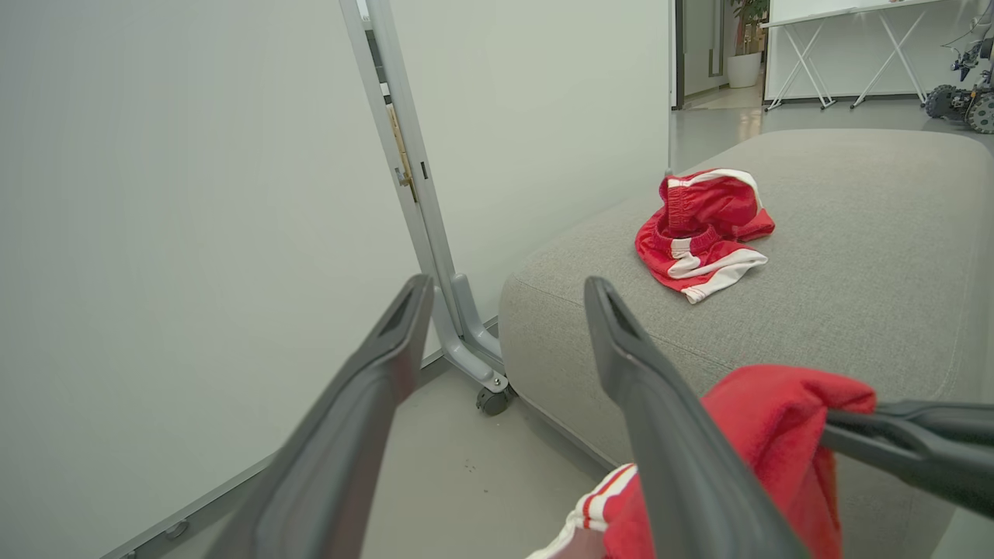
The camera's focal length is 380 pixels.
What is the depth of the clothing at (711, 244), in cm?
46.7
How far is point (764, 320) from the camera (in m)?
0.382
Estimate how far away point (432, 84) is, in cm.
73.8
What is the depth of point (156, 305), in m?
0.540
